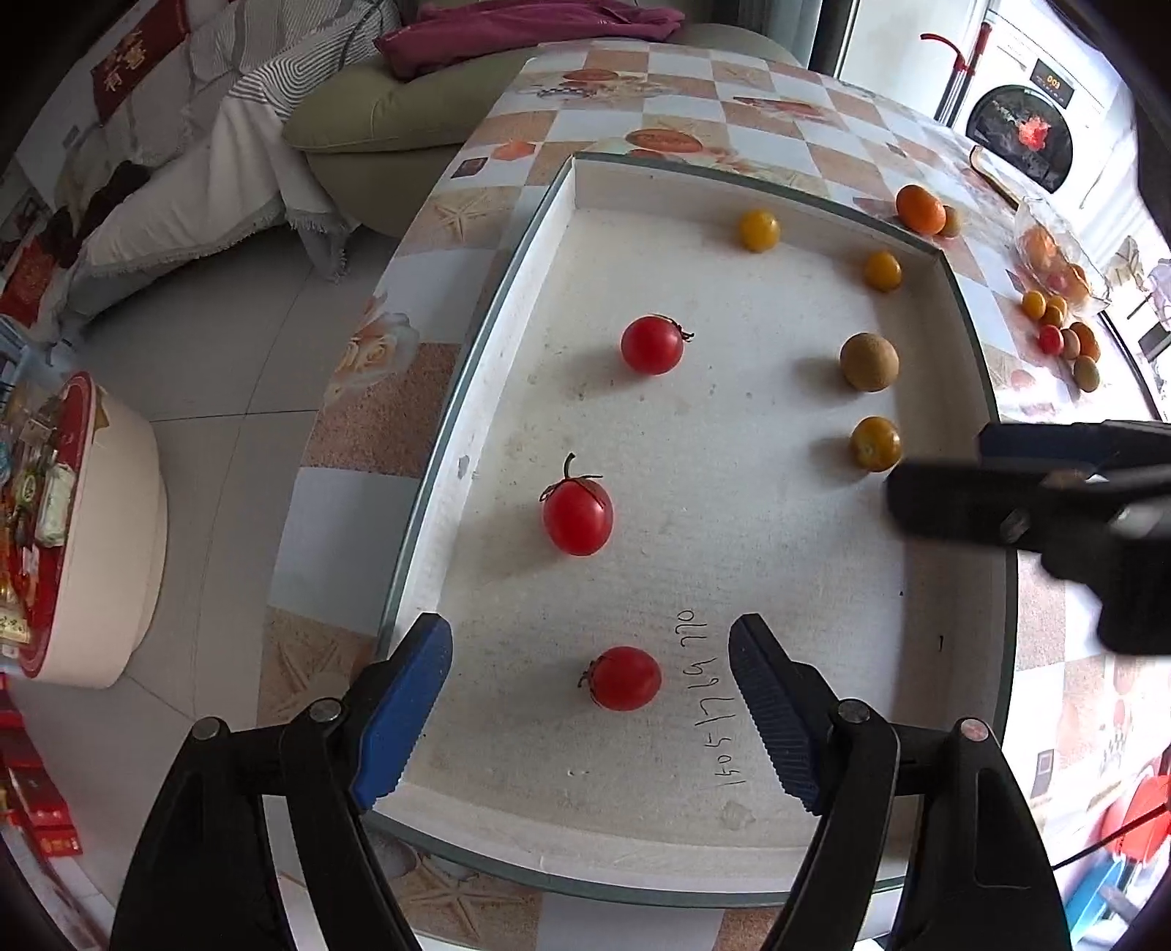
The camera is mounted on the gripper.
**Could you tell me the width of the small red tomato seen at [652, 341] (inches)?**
Best guess: 0.9in.

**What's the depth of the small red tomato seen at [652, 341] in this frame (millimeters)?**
That's 154mm.

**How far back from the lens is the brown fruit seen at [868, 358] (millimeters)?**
It's roughly 149mm from the lens.

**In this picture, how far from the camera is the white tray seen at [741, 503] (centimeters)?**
15.3cm, roughly.

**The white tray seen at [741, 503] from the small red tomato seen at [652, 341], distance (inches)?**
It comes to 2.6in.

